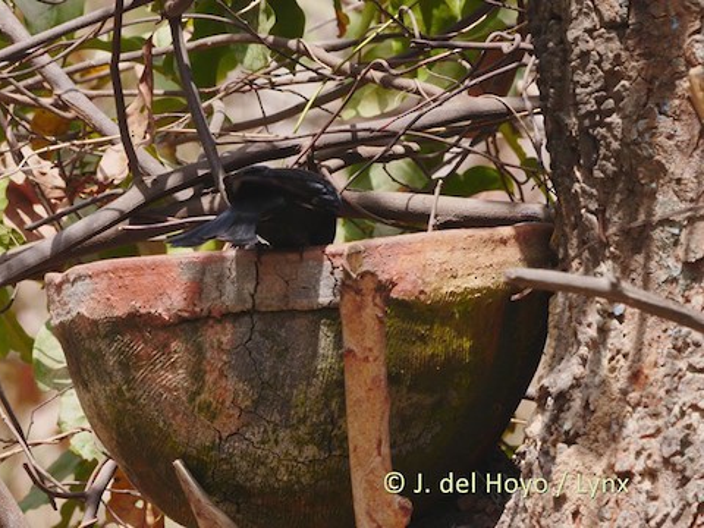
What's the as-the-crow-flies distance from the thin twig at [197, 106] to the spot at pixel [640, 6], in centimetres?
34.1 cm
Estimate depth: the thin twig at [197, 106]. Use centimetres.
139.8 cm
Using depth, how far is the spot at pixel [653, 266] from the spot at pixel [96, 392], in centimetres?
35.0 cm
i need the depth for the spot at pixel [96, 392]
Use centimetres.
126.4 cm
Quick one: depth of the spot at pixel [653, 266], in centimetres?
116.7 cm
In this picture, how far from the camera is the spot at pixel [640, 6], in centimetres?
118.5 cm
